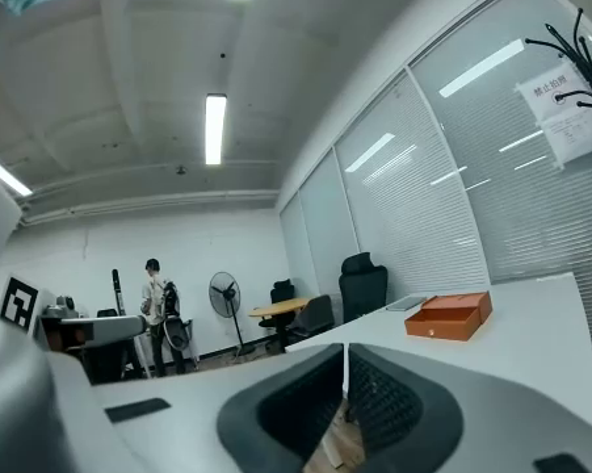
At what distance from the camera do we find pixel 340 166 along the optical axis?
6.749ft

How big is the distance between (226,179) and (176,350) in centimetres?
315.3

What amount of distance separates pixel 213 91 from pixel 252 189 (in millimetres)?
1829

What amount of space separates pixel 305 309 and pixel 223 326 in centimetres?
222.8

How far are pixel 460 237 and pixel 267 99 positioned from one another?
3.24 meters

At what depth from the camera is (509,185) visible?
63.6 centimetres

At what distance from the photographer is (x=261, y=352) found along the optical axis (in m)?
3.13

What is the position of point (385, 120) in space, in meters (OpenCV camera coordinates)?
(0.699, -0.991, 1.406)

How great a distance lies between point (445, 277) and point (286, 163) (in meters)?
3.16

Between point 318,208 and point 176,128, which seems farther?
point 176,128

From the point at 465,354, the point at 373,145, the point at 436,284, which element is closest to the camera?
the point at 465,354

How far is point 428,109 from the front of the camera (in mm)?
1015

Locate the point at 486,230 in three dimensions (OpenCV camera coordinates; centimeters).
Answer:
(105.1, -4.5, 78.6)

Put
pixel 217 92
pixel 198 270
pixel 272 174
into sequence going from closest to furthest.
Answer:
pixel 217 92 → pixel 198 270 → pixel 272 174

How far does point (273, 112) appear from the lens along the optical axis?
10.223ft

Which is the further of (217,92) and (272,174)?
(272,174)

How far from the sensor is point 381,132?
146.2cm

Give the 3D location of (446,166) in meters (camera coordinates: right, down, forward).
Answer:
(0.920, -0.462, 0.971)

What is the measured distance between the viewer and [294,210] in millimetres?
3396

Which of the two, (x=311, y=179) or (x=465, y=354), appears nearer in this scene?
(x=465, y=354)

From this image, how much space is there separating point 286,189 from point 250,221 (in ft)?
3.57

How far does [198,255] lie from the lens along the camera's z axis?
3766 mm

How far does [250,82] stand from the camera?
250.1 centimetres
